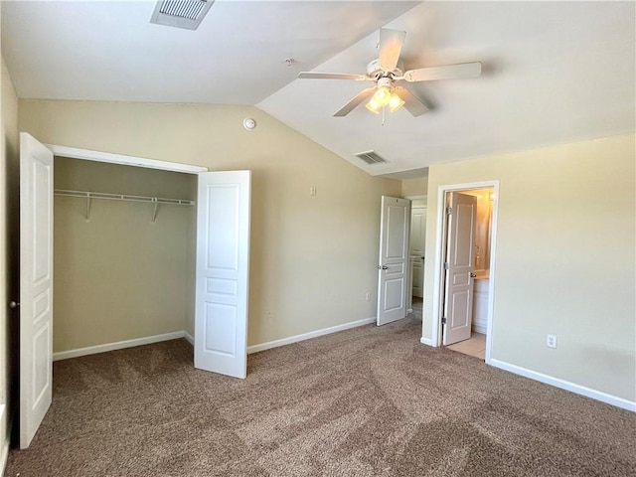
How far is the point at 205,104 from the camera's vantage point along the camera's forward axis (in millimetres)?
3434

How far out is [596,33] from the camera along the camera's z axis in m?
1.96

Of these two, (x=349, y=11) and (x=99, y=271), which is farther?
(x=99, y=271)

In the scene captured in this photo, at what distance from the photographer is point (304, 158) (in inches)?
169

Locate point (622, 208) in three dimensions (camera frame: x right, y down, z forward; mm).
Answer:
(2712, -270, 2863)

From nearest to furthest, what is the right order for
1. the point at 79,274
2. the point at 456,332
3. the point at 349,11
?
the point at 349,11
the point at 79,274
the point at 456,332

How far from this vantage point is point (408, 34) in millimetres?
2211

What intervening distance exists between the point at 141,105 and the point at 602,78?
380cm

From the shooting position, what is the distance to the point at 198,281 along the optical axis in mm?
3475

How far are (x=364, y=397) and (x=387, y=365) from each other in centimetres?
79

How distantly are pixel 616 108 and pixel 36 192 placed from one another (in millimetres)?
4408

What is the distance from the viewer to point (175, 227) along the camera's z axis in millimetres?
4340

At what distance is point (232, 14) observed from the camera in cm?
182

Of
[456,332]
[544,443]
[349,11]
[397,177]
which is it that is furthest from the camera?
[397,177]

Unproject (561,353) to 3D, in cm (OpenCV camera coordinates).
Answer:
(244, 115, 322)

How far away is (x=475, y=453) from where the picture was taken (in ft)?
7.28

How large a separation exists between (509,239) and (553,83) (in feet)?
5.53

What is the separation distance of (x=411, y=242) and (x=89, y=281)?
5.95 m

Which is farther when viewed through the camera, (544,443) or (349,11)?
(544,443)

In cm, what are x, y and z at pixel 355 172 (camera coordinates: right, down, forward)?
(57, -100, 488)

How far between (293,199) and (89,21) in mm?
2733

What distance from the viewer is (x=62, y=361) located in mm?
3549

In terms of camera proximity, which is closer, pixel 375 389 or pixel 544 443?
pixel 544 443
